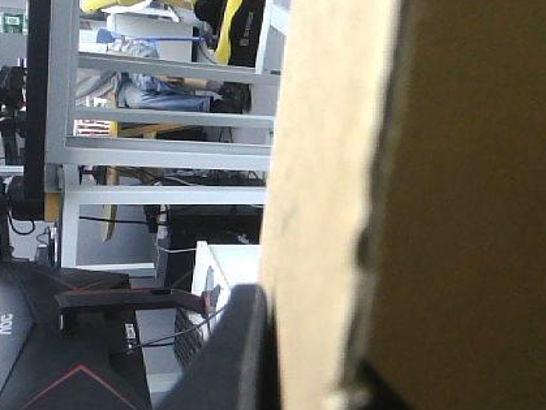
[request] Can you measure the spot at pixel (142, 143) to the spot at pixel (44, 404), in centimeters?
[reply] roughly 76.2cm
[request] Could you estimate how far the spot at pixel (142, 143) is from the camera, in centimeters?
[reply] roughly 184.6cm
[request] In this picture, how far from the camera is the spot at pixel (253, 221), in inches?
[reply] roughly 81.9in
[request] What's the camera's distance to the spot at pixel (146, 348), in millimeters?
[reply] roughly 1801mm
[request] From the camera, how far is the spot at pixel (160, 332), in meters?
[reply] roughly 1.783m
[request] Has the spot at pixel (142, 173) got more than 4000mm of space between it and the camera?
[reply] nope
